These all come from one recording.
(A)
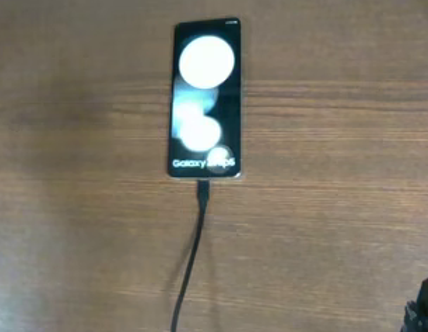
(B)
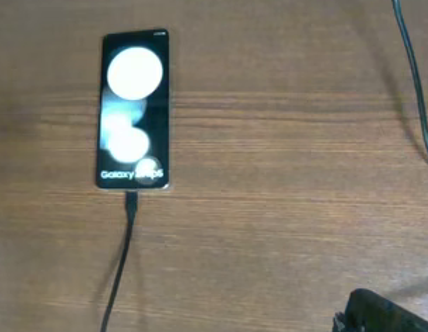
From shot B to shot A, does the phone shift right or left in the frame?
Right
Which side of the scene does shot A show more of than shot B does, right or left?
Left
